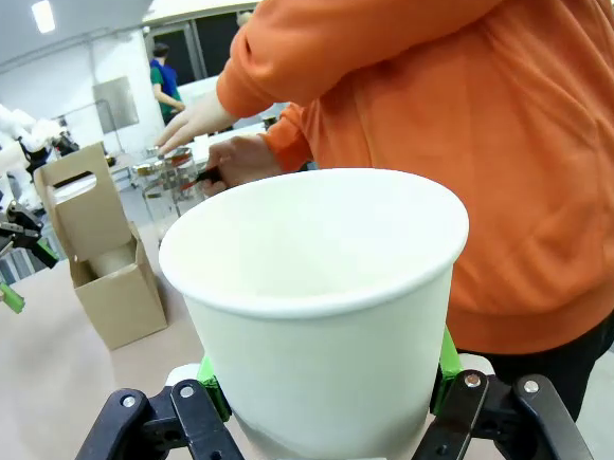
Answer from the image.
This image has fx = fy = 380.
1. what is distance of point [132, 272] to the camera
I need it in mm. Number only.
391
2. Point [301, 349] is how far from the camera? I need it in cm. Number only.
7.1
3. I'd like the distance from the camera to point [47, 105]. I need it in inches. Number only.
187.0
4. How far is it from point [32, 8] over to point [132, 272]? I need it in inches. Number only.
163.4
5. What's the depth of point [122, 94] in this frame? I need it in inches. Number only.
213.4
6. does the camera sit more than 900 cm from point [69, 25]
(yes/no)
no
